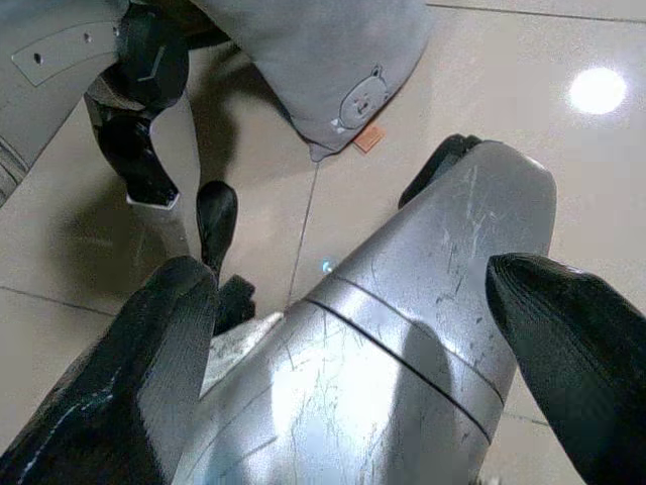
Input: In three-dimensional space, how far apart are point [587, 290] and point [416, 225]?
Output: It's about 84 millimetres.
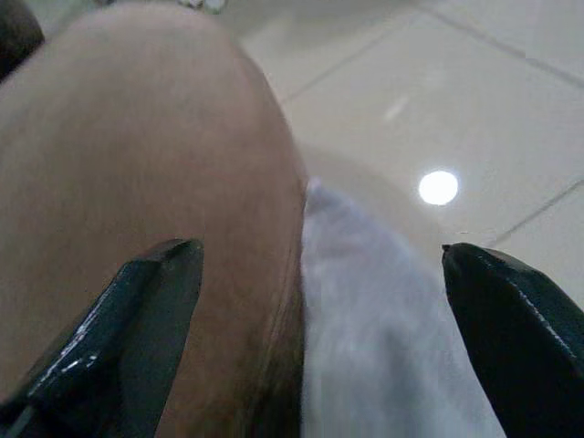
Input: In three-dimensional space, how far apart are point [17, 43] and point [142, 182]?
Output: It's about 464 millimetres.
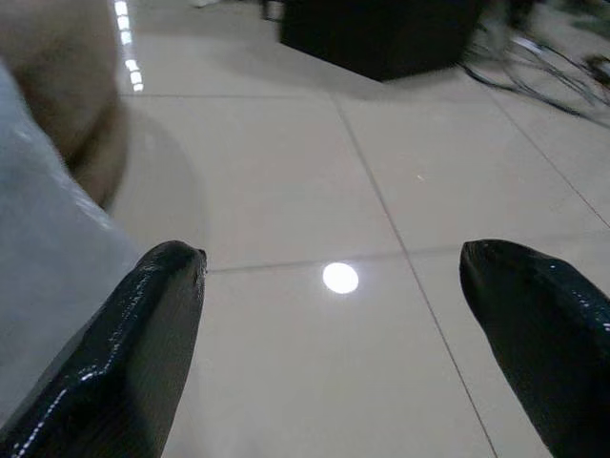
Input: In three-dimensional space, how far apart are point [409, 165] and point [131, 108]?
Output: It's about 660 millimetres.
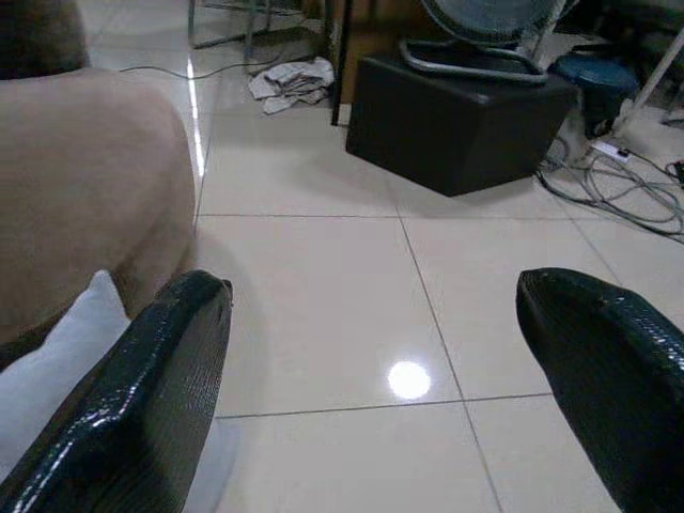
Input: In three-dimensional space, how far apart are point [283, 250] and point [593, 242]?
Output: It's about 877 millimetres.
